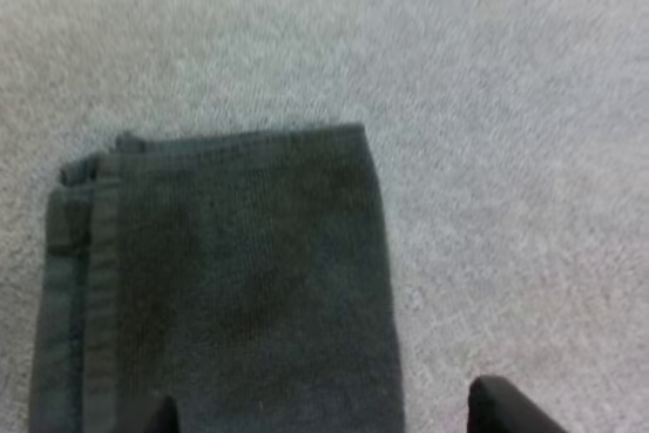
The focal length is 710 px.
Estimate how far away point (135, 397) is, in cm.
27.1
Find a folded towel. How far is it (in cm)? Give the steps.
Pixel: (228, 281)
Edge pixels: (44, 278), (389, 278)
Span in the image = 389 − 44 = 345 px
Actual span ≈ 13.9 cm
Depth = focal length × actual span ÷ span in the image = 710 × 13.9 ÷ 345 = 28.6 cm
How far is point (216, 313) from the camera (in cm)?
28.1
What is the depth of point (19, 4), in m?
0.32
